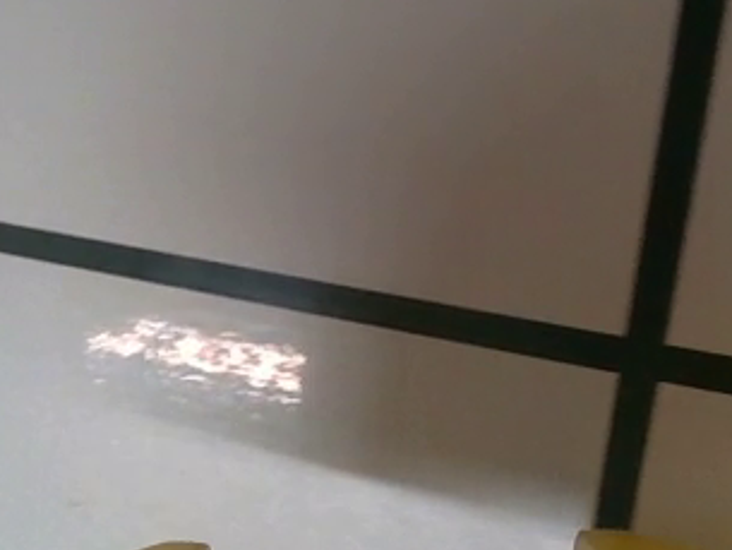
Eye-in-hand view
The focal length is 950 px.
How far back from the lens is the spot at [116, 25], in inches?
3.9 in

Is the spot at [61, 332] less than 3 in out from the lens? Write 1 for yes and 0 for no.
0

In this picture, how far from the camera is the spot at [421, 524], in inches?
4.2 in

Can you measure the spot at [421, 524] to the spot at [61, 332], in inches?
1.9 in

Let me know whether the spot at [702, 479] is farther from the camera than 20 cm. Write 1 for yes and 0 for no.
0

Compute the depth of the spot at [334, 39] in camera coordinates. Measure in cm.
9.2 cm

